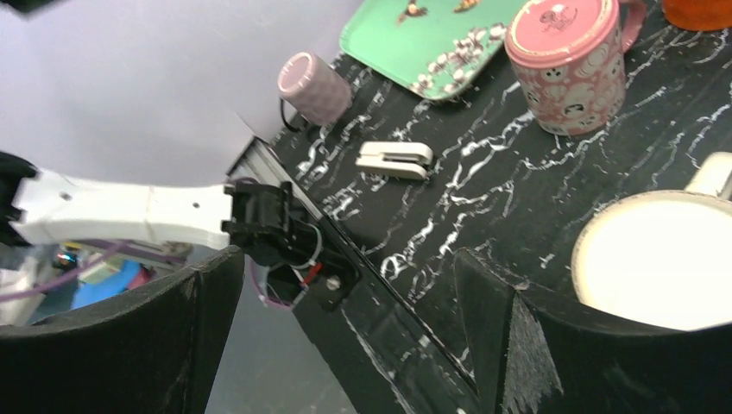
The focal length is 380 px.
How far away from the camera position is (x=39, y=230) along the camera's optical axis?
356mm

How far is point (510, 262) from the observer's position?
1.225ft

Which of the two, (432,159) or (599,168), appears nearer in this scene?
(599,168)

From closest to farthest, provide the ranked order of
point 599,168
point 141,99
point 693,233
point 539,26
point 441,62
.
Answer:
point 693,233 → point 539,26 → point 599,168 → point 441,62 → point 141,99

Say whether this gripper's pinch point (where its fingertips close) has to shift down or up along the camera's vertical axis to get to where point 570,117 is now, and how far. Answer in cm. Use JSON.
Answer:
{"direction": "up", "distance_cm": 10.6}

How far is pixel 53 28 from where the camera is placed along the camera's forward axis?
0.487m

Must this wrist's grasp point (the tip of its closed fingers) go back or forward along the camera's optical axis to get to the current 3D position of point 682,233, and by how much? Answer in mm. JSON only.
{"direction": "forward", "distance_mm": 65}

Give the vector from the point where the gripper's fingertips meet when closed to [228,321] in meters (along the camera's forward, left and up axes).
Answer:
(-0.017, 0.041, -0.022)

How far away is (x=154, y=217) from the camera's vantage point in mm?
389

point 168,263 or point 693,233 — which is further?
point 168,263

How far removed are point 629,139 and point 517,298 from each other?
34.6cm

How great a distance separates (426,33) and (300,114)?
0.232m

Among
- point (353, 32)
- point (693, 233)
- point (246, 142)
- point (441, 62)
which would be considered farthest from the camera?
point (246, 142)

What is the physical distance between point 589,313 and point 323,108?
0.555 m

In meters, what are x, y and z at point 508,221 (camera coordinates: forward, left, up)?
(0.390, -0.148, -0.011)

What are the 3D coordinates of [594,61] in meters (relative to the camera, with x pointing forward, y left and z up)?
(0.297, -0.182, 0.120)

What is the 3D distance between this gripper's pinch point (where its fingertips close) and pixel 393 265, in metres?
0.309

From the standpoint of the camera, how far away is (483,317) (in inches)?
4.47

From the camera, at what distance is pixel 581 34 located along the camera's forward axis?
289 millimetres

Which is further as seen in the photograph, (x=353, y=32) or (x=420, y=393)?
(x=353, y=32)

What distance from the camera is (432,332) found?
396 millimetres

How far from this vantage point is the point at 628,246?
0.741ft

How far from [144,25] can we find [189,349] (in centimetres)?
59.9

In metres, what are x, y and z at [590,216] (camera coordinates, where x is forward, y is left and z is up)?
(0.346, -0.209, -0.005)

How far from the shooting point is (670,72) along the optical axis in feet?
1.147

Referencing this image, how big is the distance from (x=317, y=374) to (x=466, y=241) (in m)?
0.245

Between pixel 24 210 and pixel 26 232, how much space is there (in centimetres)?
2.2
